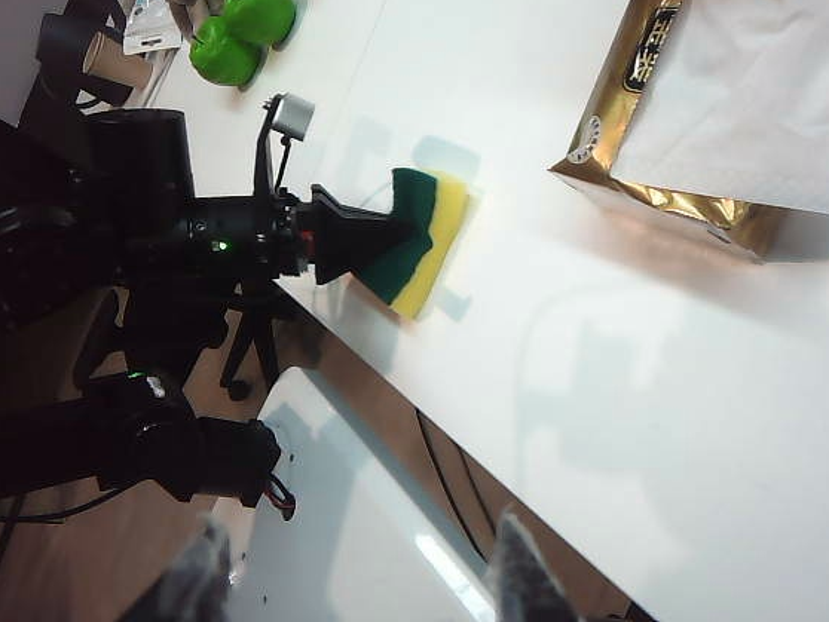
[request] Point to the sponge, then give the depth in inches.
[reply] (418, 239), 19 inches
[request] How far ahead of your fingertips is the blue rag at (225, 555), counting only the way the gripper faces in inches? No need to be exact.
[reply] Not in this picture.
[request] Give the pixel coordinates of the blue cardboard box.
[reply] Can't see any blue cardboard box.
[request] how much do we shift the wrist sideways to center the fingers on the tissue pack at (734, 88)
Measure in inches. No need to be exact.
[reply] Right 5 inches.
